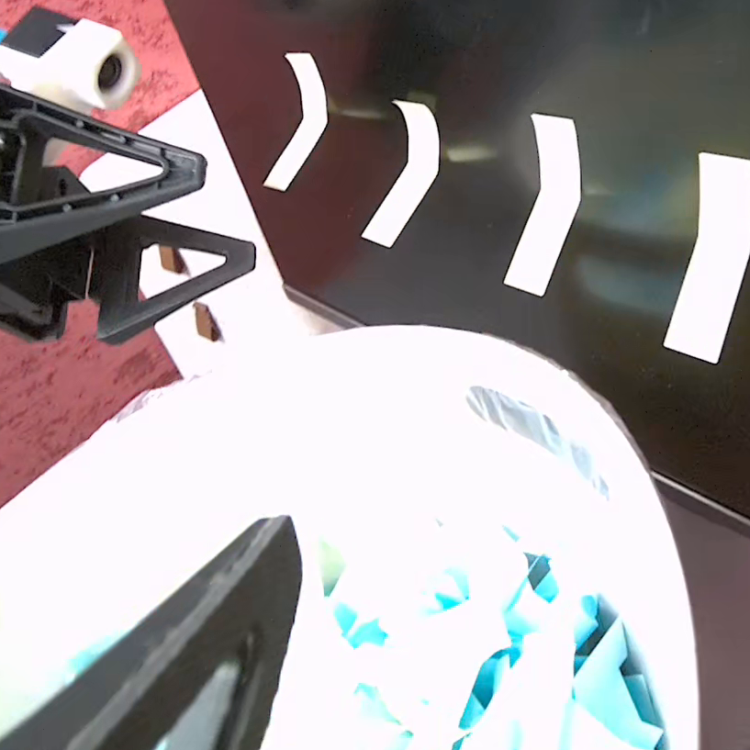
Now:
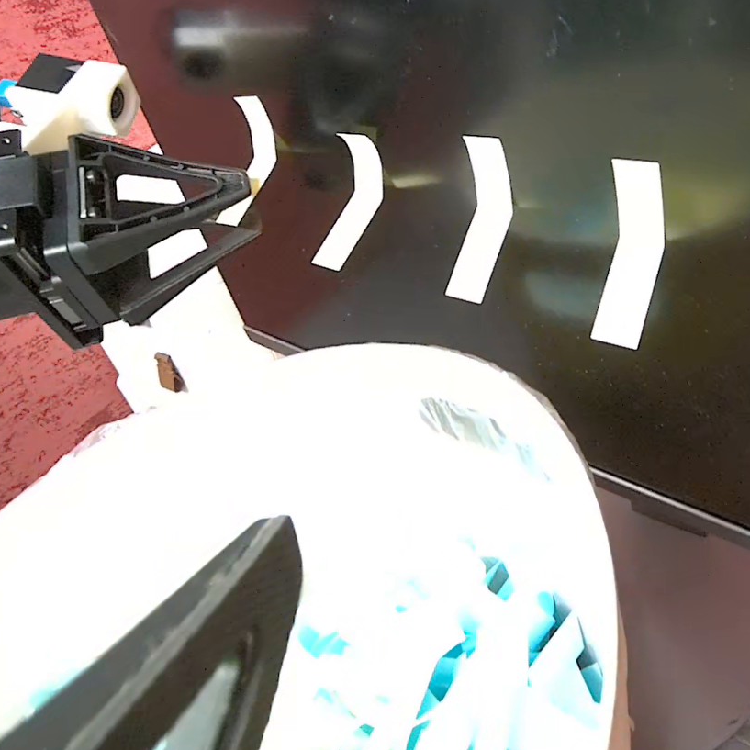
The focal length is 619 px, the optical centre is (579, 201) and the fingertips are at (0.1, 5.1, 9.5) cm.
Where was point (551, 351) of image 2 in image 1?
[607, 345]
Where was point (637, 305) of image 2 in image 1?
[722, 318]
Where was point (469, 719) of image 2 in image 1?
[513, 727]
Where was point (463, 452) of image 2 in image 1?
[511, 446]
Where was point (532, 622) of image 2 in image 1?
[577, 626]
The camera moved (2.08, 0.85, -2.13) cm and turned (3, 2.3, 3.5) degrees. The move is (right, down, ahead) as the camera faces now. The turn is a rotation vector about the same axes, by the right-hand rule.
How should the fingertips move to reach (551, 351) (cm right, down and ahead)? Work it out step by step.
Match in image 1: (607, 345)
Lens distortion: small
With the camera's turn undone = (607, 345) rotated by (-3, -2.3, -3.5) degrees = (592, 378)
Shift in x = 592 - 551 = 41 px
Pixels from centre = 592 - 579 = 13 px
Depth = (focal length · move right - pixels from centre · move ahead) / shift = (619 · 2.08 - 13 · (-2.13)) / 41 = (1287.52 - (-27.69)) / 41 = 1315.21 / 41 = 32.1 cm
Right of the camera ≈ -1.5 cm
Down from the camera ≈ 7.2 cm
Offset = (right, down, depth) - fingertips = (-1.5, 7.2, 32.1) - (0.1, 5.1, 9.5) = (-1.6, 2.1, 22.6) cm
Between the fingers? no
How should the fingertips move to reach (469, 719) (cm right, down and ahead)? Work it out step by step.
Match in image 1: (513, 727)
Lens distortion: small
With the camera's turn undone = (513, 727) rotated by (-3, -2.3, -3.5) degrees = (519, 792)
Shift in y = 792 - 719 = 73 px
Pixels from centre = 792 - 201 = 591 px
Depth = (focal length · move down - pixels from centre · move ahead) / shift = (619 · 0.85 - 591 · (-2.13)) / 73 = (526.15 - (-1258.83)) / 73 = 1784.98 / 73 = 24.5 cm
Right of the camera ≈ -4.3 cm
Down from the camera ≈ 19.1 cm
Offset = (right, down, depth) - fingertips = (-4.3, 19.1, 24.5) - (0.1, 5.1, 9.5) = (-4.4, 14.0, 15.0) cm
Between the fingers? no
